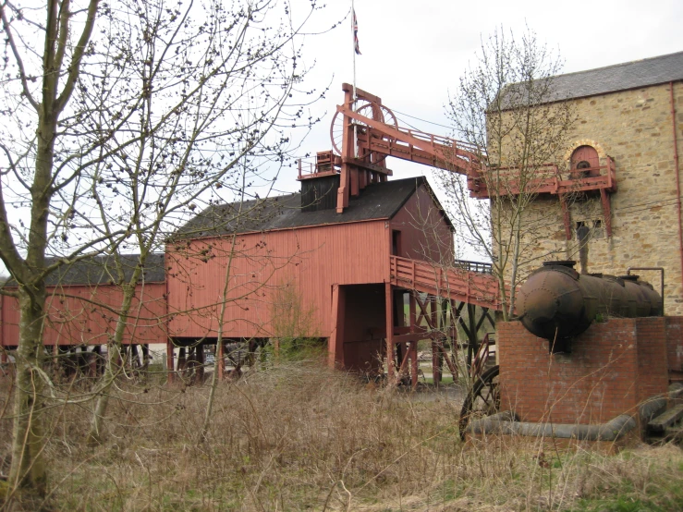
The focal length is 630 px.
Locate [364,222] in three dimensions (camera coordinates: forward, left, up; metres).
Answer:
(22.11, -0.81, 1.18)

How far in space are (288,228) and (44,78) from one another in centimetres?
1710

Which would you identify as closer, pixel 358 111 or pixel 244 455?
pixel 244 455

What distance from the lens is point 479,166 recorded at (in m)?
13.2

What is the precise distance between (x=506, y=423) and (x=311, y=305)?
15.5 meters

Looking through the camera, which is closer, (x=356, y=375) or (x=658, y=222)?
(x=658, y=222)

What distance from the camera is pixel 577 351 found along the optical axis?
26.2 feet

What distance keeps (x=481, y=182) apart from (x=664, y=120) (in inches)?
265

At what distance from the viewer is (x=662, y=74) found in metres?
18.3

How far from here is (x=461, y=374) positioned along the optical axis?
41.2ft

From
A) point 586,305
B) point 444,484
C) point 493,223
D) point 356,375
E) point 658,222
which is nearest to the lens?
point 444,484

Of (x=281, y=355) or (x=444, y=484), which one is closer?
(x=444, y=484)

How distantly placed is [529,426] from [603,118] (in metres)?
13.5

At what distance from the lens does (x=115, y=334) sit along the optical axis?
22.0 ft

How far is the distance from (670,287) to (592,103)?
18.9 ft

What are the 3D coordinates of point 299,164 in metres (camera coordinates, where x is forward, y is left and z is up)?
(25.91, 1.70, 3.73)

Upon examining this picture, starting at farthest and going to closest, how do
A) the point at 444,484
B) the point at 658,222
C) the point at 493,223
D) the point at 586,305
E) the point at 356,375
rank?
the point at 356,375
the point at 658,222
the point at 493,223
the point at 586,305
the point at 444,484

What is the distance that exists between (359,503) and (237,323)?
18237 mm

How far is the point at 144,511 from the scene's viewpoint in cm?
556

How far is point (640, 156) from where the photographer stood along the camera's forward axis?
17844mm

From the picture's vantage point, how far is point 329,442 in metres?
7.55

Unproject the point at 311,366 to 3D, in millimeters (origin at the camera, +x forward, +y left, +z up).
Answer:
(18750, 876, -3271)

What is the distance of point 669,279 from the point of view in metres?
17.0
